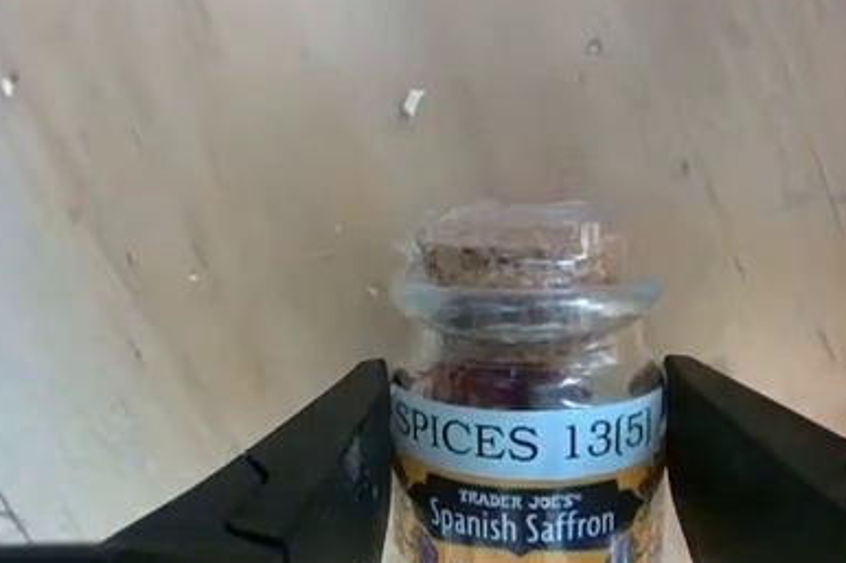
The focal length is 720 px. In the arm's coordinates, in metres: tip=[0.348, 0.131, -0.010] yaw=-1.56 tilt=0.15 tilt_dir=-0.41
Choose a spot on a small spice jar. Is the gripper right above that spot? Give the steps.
Small spice jar: at (527, 388)
Spot straight below the gripper: (547, 404)
Error right in the image ≈ -0.006 m
Error up in the image ≈ 0.011 m
Image right, in the arm's axes = (cos(yaw), sin(yaw)) = (cos(-1.56), sin(-1.56)) = (0.011, -1.000)
Image up, in the arm's axes = (-sin(yaw), cos(yaw)) = (1.000, 0.011)
Move = error right × image right + error up × image up = -0.006 × (0.011, -1.000) + 0.011 × (1.000, 0.011) = (0.011, 0.006) m
New position = tip + move = (0.348, 0.131) + (0.011, 0.006) = (0.359, 0.137) m
Length of the move = √(0.011² + 0.006²) = 0.013 m
Lined up (within 0.02 m)? 0.013 < 0.02, so yes
